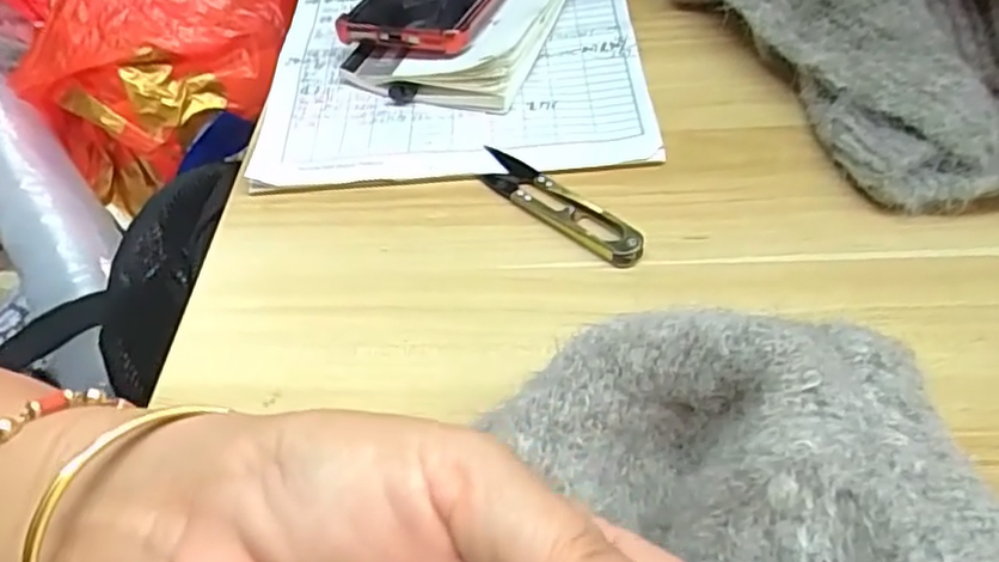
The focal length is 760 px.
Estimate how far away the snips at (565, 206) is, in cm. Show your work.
Opposite edges: (484, 147), (643, 245)
Real size ≈ 8.7 cm
Apparent size = sqrt((643 - 484)^2 + (245 - 147)^2) = 187 px
Depth = focal length * real size / apparent size = 760 * 8.7 / 187 = 35.4 cm
